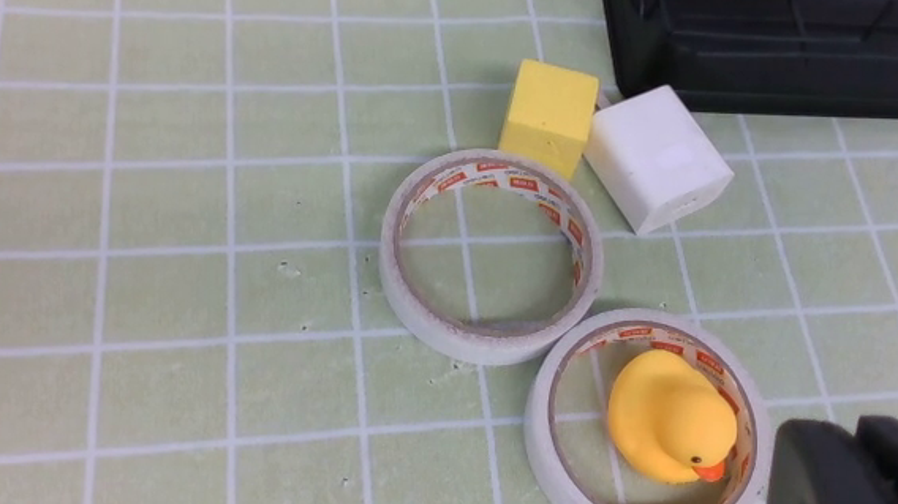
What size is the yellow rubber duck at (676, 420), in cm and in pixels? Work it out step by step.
Actual size ≈ 4.9 cm
Opposite edges: (610, 398), (733, 439)
Size in pixels = √((733 − 610)² + (439 − 398)²) = 130 px
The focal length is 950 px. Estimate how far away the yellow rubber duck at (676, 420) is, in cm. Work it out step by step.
Depth = focal length × actual size / size in pixels = 950 × 4.9 / 130 = 35.8 cm
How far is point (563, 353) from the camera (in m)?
0.385
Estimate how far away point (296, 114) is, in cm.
44.5
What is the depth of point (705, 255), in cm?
43.9
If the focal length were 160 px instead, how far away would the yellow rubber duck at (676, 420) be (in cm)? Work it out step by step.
Depth = focal length × actual size / size in pixels = 160 × 4.9 / 130 = 6.0 cm
